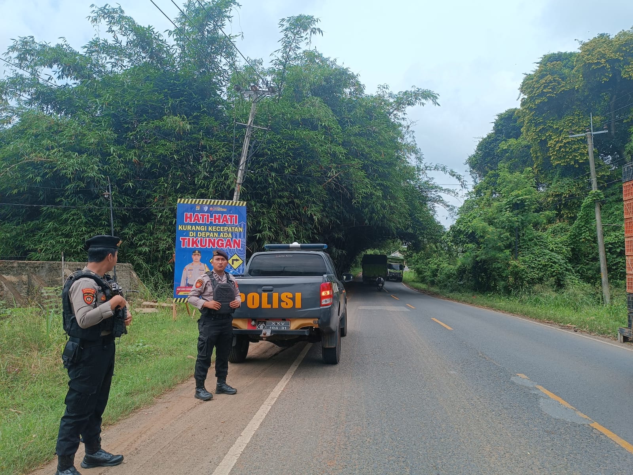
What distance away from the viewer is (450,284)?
107ft

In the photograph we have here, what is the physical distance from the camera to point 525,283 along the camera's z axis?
21547mm

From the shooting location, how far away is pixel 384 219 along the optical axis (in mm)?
23656

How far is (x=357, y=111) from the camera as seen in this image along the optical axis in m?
22.1

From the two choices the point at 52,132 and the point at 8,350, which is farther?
the point at 52,132

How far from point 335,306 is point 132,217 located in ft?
40.1

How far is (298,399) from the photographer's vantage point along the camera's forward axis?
5.37m

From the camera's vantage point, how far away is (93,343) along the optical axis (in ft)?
11.4

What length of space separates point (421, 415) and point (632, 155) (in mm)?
27371

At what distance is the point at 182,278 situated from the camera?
39.4 ft

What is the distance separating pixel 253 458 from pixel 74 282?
2086 millimetres

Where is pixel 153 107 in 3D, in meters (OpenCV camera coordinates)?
(-6.45, -5.15, 16.92)

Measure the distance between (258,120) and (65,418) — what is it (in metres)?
15.2

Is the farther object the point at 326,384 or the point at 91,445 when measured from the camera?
the point at 326,384

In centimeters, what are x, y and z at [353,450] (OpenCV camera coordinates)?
(33, 190, 382)

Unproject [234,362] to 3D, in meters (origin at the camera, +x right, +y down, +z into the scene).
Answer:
(-1.44, 2.20, 7.53)

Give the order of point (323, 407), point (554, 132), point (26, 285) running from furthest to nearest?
point (554, 132) → point (26, 285) → point (323, 407)

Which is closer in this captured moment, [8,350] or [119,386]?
[119,386]

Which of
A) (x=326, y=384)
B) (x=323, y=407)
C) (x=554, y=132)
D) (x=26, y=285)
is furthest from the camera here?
(x=554, y=132)

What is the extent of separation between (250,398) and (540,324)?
1122 cm

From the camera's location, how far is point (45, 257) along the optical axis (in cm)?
1499

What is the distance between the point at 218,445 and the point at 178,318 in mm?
8094

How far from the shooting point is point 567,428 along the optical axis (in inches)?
173
